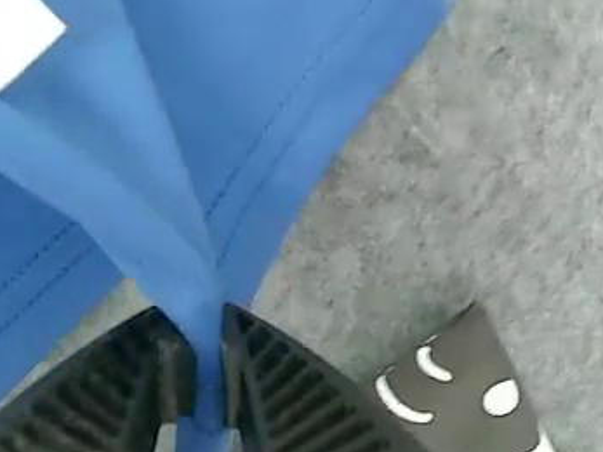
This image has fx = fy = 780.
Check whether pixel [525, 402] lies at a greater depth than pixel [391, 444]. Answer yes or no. Yes.
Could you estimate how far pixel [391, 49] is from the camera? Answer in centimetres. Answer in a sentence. Pixel [391, 49] sits 18.8 cm from the camera.
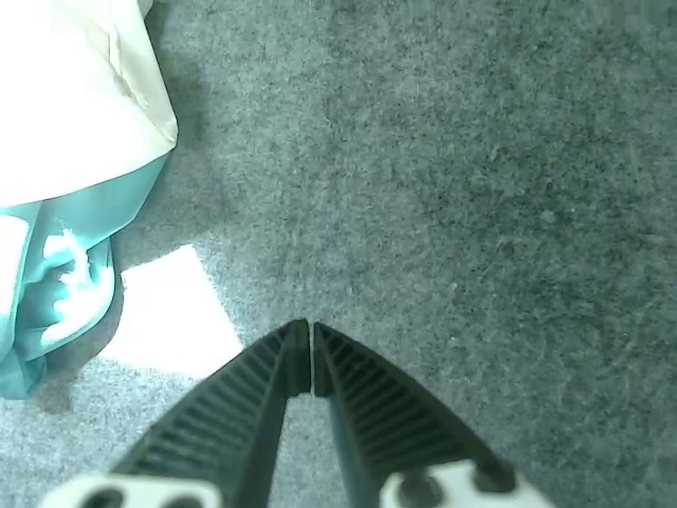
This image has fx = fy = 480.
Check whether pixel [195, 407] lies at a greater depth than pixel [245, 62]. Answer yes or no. No.
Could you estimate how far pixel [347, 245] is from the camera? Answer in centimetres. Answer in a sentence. Pixel [347, 245] sits 25.3 cm from the camera.
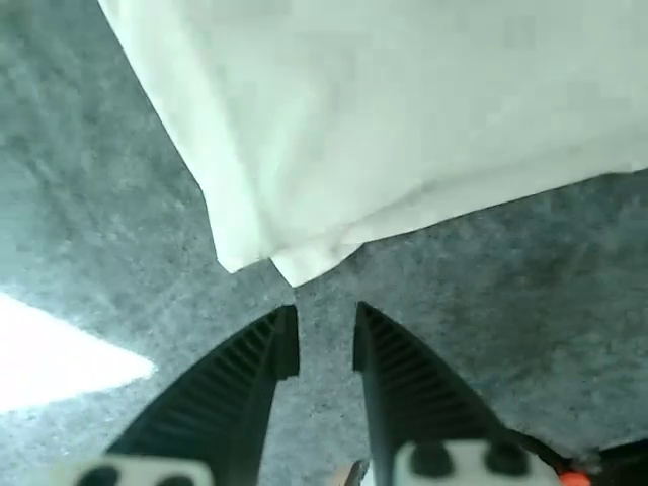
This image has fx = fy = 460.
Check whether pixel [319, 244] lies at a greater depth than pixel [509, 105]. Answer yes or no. Yes.
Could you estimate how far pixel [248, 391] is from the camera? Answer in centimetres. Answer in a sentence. Pixel [248, 391] sits 9.7 cm from the camera.
